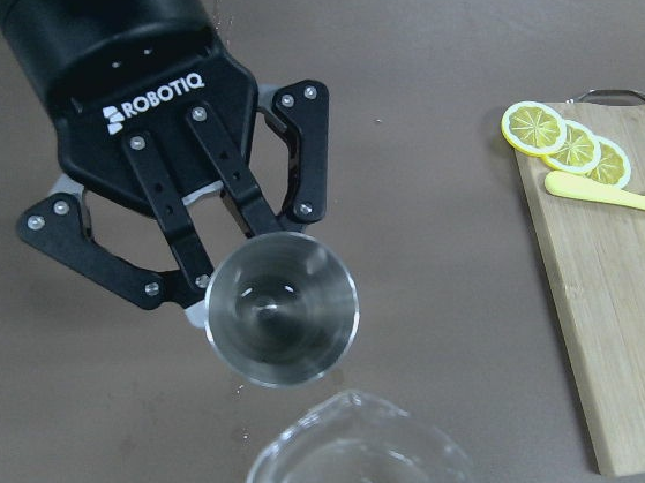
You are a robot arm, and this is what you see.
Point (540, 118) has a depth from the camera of 50.0 cm.
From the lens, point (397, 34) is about 54.1 cm away.
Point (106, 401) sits 37.3 cm from the camera.
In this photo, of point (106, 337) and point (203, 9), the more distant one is point (106, 337).
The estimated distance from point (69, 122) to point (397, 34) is 42.1 cm.
